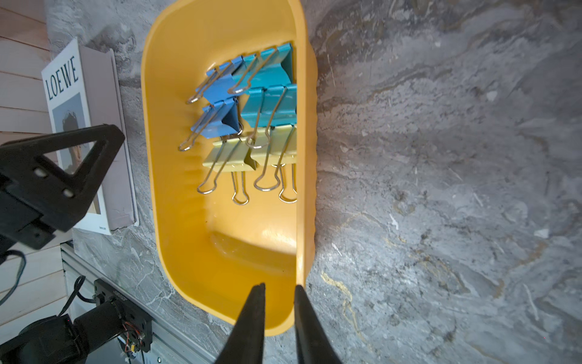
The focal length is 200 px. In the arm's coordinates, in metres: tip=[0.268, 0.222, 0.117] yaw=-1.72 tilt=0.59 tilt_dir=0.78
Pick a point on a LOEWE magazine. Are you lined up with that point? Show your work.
LOEWE magazine: at (94, 103)
Spot straight below the gripper: (335, 224)
Offset right in the image: about -0.347 m
Offset up in the image: about 0.127 m
Image right, in the arm's axes = (cos(yaw), sin(yaw)) = (cos(-1.72), sin(-1.72)) = (-0.149, -0.989)
Image up, in the arm's axes = (-sin(yaw), cos(yaw)) = (0.989, -0.149)
Move = offset right * image right + offset up * image up = -0.347 * (-0.149, -0.989) + 0.127 * (0.989, -0.149) = (0.177, 0.324) m
Target = tip + move = (0.268, 0.222) + (0.177, 0.324) = (0.445, 0.546) m
Distance to move = sqrt(0.177^2 + 0.324^2) = 0.369 m
Lined up (within 0.02 m)? 0.369 >= 0.02, so no
